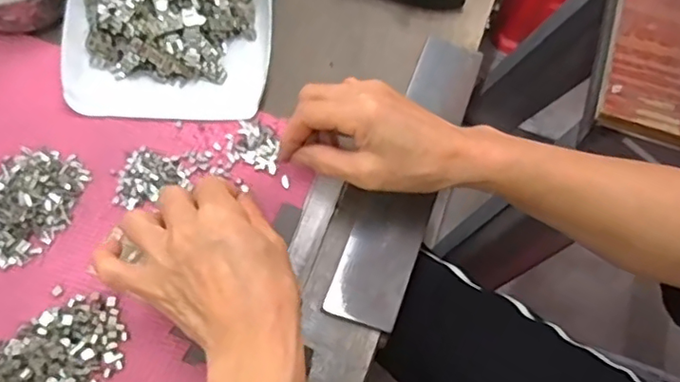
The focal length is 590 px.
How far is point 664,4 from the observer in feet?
1.895

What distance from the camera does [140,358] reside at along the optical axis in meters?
0.374

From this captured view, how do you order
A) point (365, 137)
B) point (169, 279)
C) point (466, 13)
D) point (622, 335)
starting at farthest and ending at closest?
point (622, 335) → point (466, 13) → point (365, 137) → point (169, 279)

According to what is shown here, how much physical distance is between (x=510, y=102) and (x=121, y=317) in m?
0.754

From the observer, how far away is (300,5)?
511mm

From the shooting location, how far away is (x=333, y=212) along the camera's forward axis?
42.9cm

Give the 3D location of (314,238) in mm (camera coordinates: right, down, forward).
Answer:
(-17, 33, 413)

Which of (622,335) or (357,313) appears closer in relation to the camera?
(357,313)

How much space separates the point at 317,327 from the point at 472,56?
25.5 centimetres

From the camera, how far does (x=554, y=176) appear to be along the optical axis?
379 mm

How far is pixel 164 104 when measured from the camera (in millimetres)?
458

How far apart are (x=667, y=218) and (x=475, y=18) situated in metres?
0.238

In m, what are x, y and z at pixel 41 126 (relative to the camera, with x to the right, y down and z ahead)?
(-0.220, -0.047, 0.445)

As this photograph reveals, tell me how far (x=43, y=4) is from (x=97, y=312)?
246 millimetres

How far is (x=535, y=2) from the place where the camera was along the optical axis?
130.0 centimetres

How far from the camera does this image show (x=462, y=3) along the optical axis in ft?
1.683

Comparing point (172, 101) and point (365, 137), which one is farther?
point (172, 101)

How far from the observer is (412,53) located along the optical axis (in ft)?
1.658

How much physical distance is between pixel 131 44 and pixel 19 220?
0.498 ft

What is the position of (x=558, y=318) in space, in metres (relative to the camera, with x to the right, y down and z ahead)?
(0.419, 0.244, 1.118)

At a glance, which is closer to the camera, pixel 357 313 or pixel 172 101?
pixel 357 313

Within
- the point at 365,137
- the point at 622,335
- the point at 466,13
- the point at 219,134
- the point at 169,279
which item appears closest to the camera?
the point at 169,279

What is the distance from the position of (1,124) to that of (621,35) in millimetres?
536
